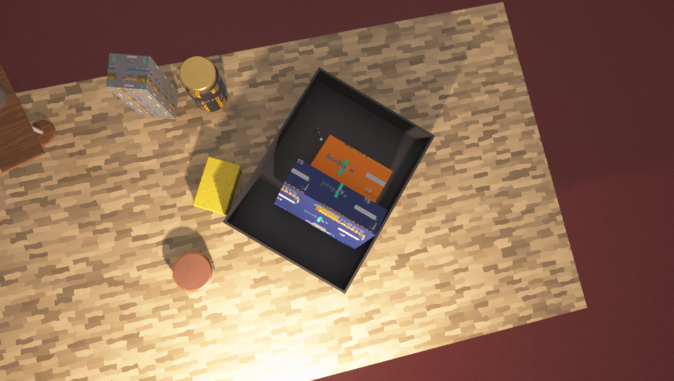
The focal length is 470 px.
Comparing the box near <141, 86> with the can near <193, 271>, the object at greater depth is the can.
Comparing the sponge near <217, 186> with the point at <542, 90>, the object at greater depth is the point at <542, 90>.
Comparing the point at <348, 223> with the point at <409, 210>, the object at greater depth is the point at <409, 210>.
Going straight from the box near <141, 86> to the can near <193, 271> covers 399 mm.
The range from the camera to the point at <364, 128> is 1113 mm.
